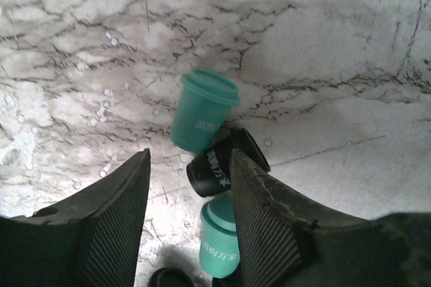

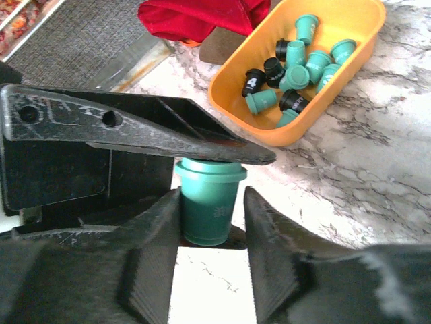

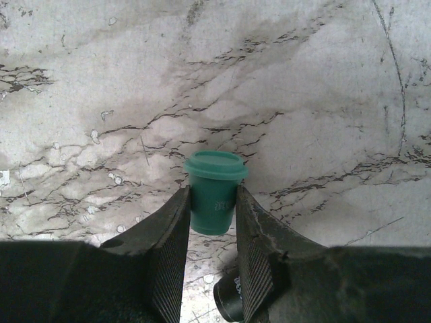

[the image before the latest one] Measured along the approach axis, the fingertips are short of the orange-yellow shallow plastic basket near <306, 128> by 18.6 centimetres.
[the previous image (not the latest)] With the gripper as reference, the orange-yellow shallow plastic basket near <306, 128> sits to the right.
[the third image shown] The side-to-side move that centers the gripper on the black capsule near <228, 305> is 1.2 centimetres right.
